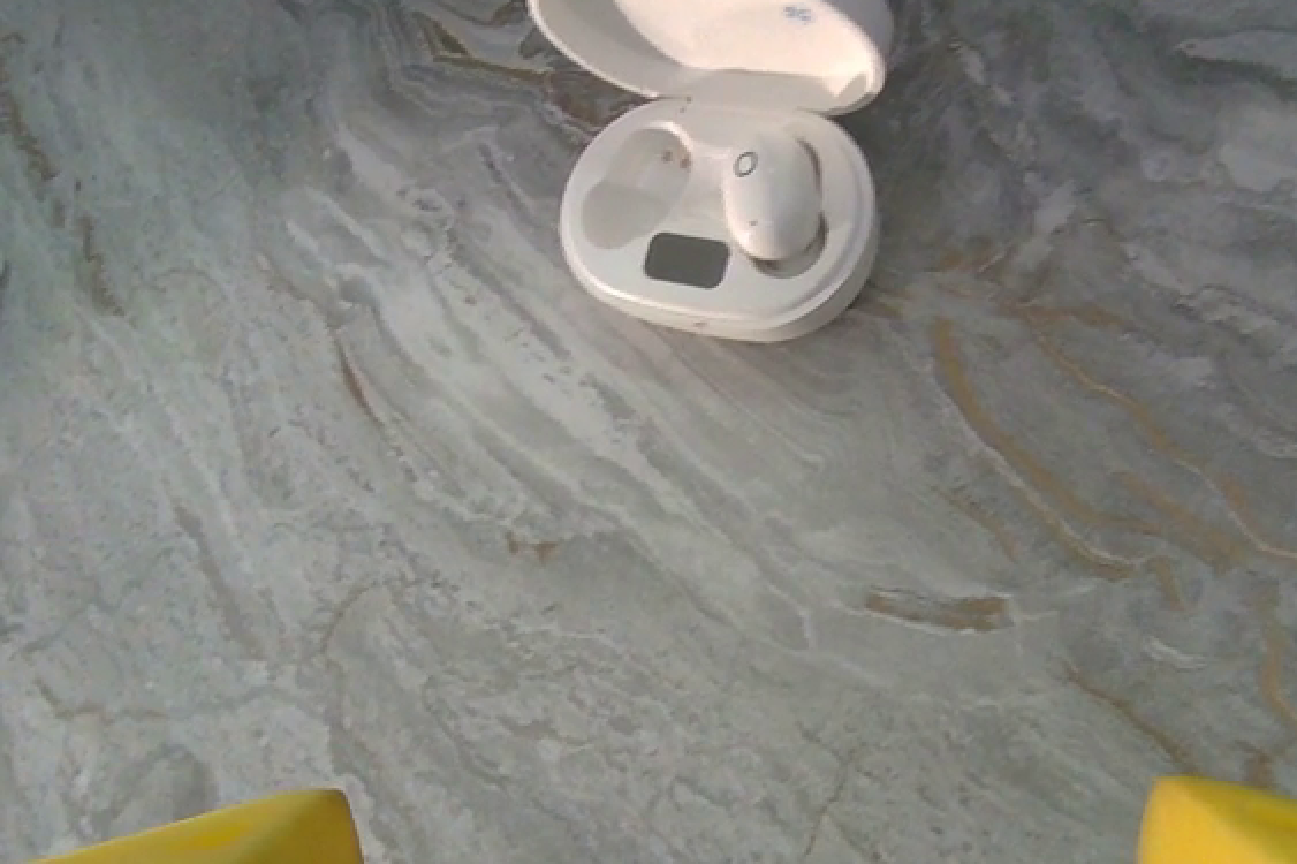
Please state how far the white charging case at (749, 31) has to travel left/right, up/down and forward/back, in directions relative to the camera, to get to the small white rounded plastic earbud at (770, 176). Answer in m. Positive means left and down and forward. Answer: [-0.003, 0.023, 0.001]
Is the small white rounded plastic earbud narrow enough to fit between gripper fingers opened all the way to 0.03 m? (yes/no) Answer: Yes.
